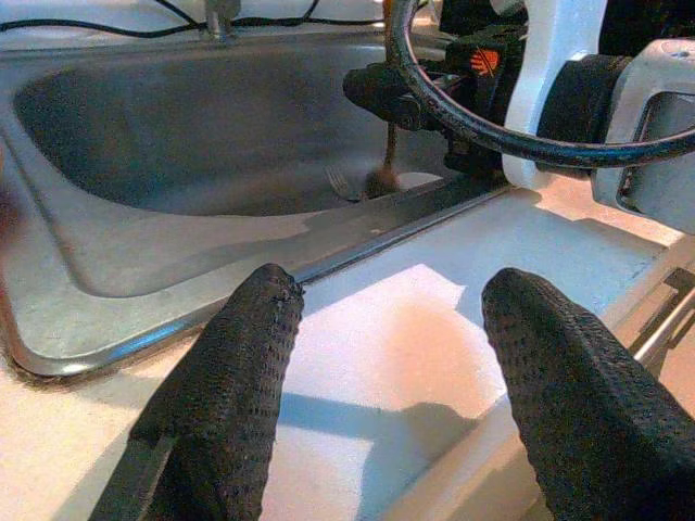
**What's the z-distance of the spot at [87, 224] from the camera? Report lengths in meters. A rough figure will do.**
0.17 m

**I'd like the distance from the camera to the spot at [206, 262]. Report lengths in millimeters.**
151 mm

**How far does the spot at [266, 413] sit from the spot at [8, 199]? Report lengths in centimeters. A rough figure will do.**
17 cm

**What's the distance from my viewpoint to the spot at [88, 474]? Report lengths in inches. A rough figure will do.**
4 in

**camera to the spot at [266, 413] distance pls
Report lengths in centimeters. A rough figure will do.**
8 cm

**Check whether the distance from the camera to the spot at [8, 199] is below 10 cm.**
No

